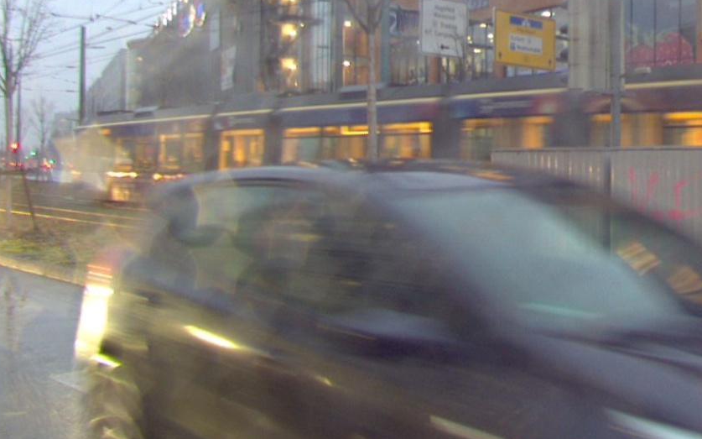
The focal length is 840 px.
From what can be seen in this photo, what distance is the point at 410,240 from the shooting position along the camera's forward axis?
4108 millimetres

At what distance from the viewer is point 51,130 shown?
62319mm

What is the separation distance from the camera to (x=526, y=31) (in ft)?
107

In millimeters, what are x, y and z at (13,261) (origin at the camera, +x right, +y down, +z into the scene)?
(-4489, 516, 12717)

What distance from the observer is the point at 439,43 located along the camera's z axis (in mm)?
29917

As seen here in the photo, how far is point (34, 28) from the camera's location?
17.7 m

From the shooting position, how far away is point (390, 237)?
411 centimetres

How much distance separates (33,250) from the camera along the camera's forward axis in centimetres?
1467

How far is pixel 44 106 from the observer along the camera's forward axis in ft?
204

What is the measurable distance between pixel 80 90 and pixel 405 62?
70.5 ft

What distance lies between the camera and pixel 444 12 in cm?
3001

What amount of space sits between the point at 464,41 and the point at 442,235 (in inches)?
1082

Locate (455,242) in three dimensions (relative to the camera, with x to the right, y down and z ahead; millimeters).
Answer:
(546, 116, 4290)

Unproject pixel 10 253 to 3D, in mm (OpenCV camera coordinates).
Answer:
(-5091, 449, 14319)

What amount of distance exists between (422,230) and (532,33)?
30330mm

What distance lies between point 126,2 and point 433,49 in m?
10.8
